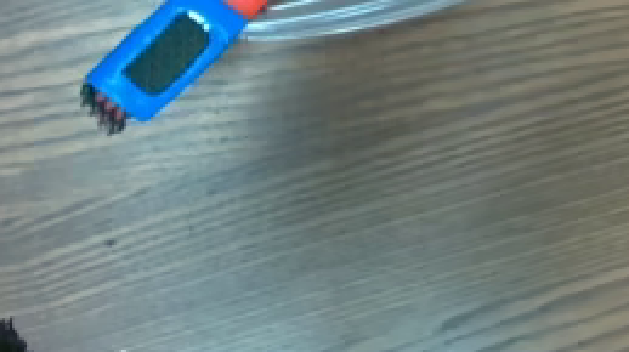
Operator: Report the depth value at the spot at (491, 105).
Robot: approximately 13.2 in
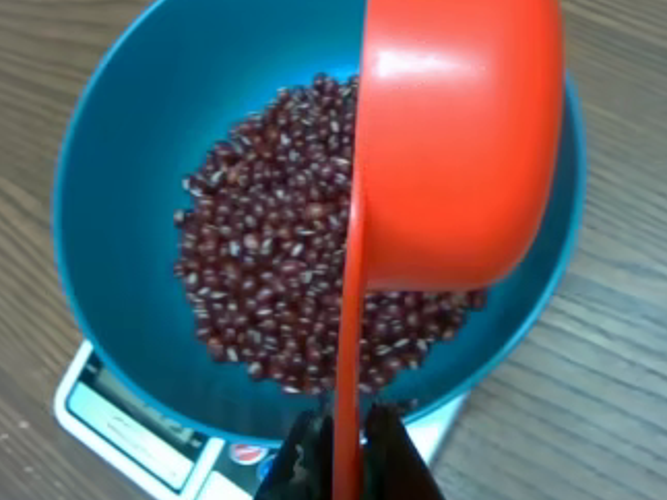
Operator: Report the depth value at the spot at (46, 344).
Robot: approximately 12.9 in
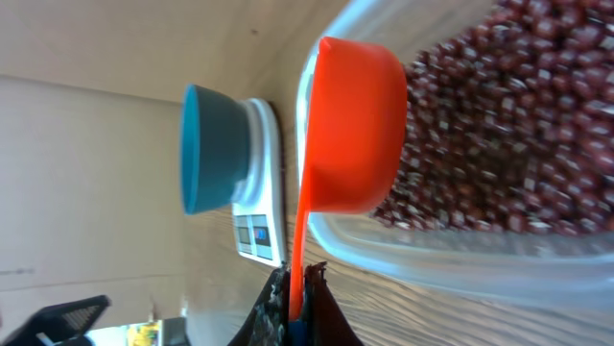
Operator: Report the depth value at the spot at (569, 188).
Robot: approximately 4.1 in
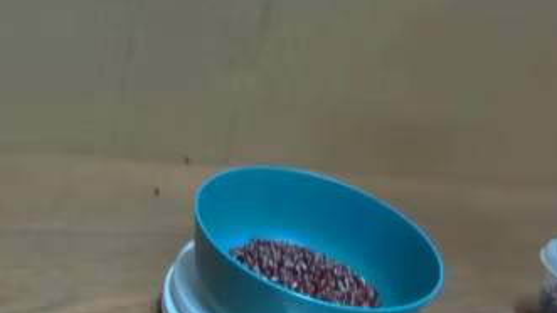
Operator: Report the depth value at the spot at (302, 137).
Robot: approximately 28.4 in
